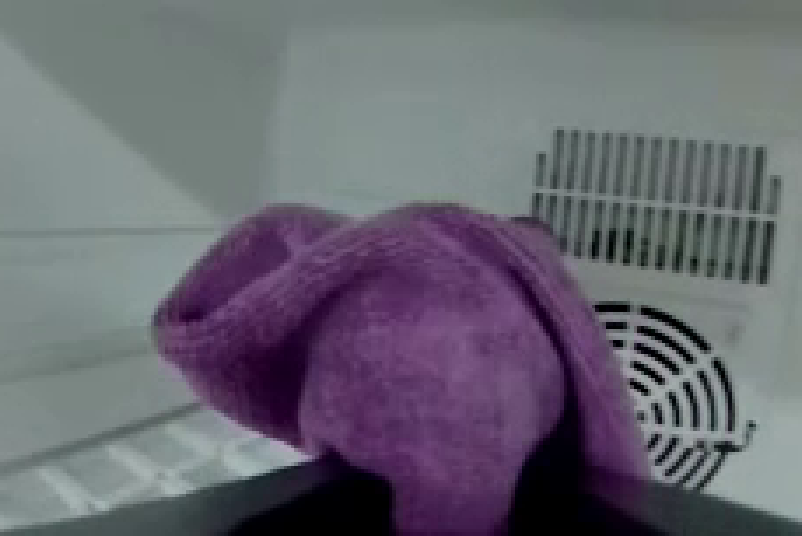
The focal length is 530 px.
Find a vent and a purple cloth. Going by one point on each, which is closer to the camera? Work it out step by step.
Vent: at (621, 197), depth ≈ 18.0 cm
Purple cloth: at (425, 348), depth ≈ 8.7 cm
Depths: 8.7 < 18.0
Closer to the camera: purple cloth
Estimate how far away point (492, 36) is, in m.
0.191
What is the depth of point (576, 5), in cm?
15.9
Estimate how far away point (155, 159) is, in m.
0.193
